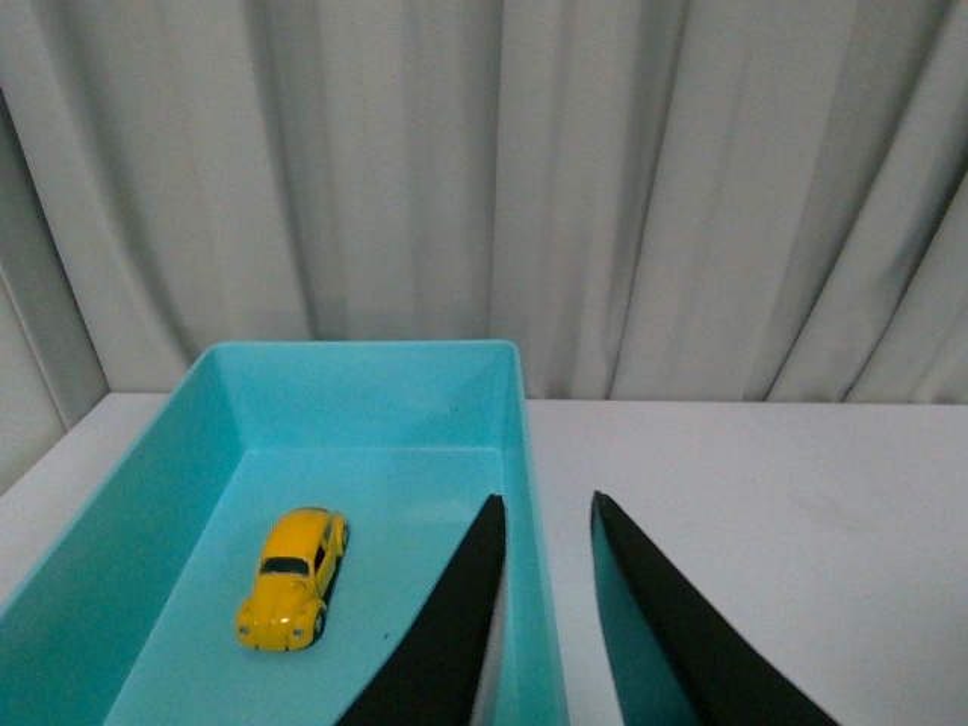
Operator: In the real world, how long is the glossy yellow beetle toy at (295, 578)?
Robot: 8.9 cm
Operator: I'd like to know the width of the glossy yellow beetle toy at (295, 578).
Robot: 4.3 cm
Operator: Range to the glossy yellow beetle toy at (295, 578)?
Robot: 36.2 cm
